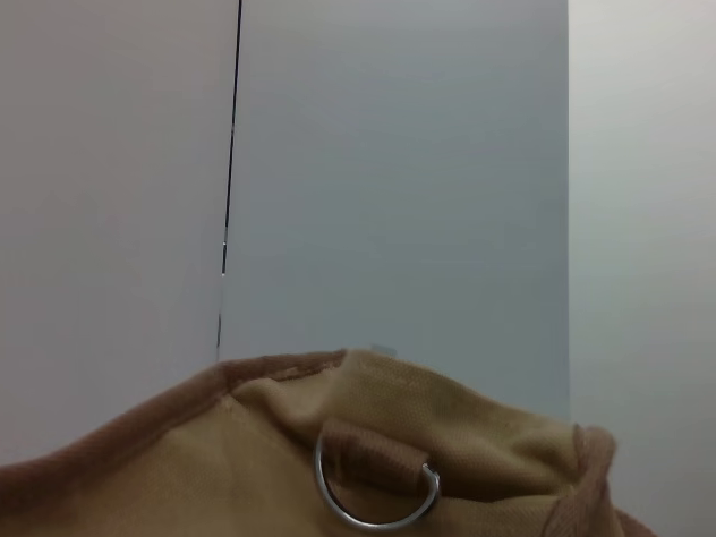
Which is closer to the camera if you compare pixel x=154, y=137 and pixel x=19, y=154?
Pixel x=19, y=154, by the look of it.
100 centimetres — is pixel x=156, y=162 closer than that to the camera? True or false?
true
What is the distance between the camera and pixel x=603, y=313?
Roughly 104.3 centimetres.
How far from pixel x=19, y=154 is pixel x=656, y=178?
Around 88.7 centimetres, point to point.
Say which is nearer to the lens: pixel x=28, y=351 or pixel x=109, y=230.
Pixel x=28, y=351 is nearer the lens.
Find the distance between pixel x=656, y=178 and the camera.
Pixel x=656, y=178 sits about 106.6 centimetres away.
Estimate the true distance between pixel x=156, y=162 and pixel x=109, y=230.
Around 10.4 centimetres.
